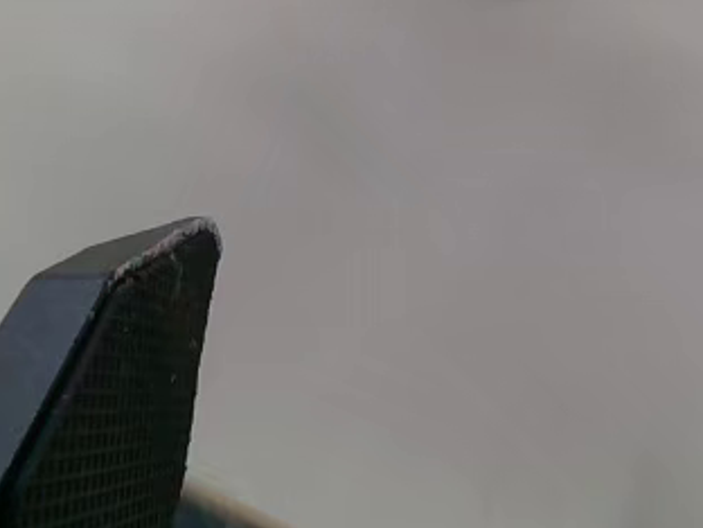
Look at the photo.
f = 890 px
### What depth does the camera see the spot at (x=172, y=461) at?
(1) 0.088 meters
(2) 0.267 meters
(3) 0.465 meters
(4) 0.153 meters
1

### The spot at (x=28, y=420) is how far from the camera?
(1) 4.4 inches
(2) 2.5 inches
2

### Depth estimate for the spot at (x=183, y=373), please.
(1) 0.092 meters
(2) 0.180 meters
1

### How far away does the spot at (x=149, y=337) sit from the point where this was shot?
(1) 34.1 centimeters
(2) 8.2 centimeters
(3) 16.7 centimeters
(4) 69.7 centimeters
2

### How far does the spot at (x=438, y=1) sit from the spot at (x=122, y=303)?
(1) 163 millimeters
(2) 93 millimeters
1

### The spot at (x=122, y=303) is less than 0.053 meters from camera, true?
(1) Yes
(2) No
2

